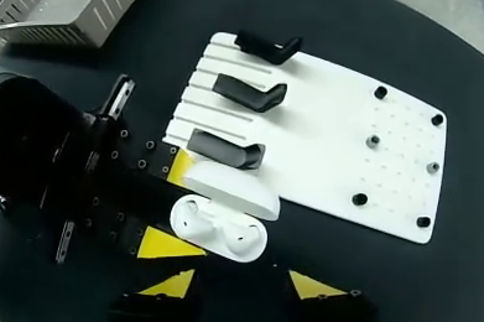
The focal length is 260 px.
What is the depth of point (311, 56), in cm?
26.3
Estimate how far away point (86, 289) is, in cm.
23.9
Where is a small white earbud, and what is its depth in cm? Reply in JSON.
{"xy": [242, 238], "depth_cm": 11.9}
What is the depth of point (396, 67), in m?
0.266
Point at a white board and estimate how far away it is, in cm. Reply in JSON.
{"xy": [318, 164], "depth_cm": 24.2}
